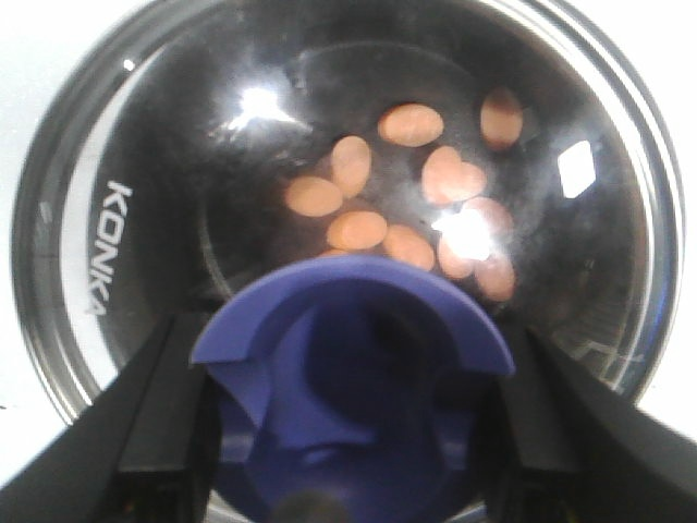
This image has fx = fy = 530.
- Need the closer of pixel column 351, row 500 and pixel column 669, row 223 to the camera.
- Pixel column 351, row 500.
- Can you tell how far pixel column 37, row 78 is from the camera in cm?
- 23.5 centimeters.
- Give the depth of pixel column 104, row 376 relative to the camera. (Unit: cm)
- 15.5 centimeters.
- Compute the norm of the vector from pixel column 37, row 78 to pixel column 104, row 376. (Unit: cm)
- 15.0 centimeters.
